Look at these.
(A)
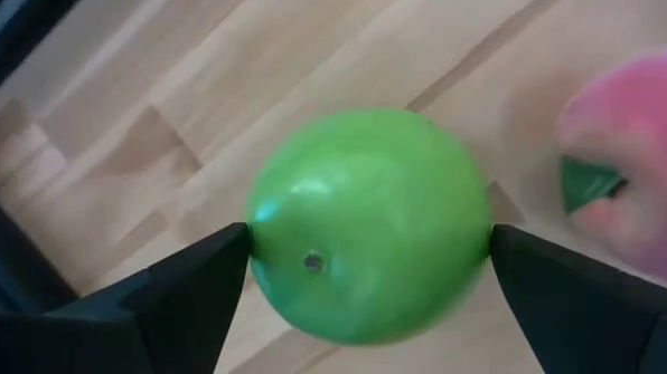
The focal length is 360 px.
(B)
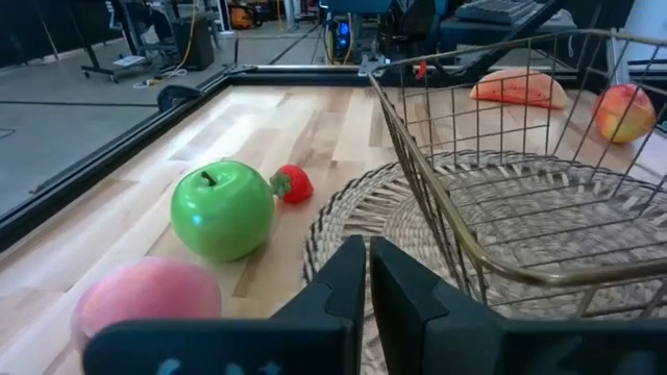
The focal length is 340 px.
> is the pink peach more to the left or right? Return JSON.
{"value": "left"}
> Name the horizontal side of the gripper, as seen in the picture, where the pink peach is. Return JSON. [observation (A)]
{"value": "right"}
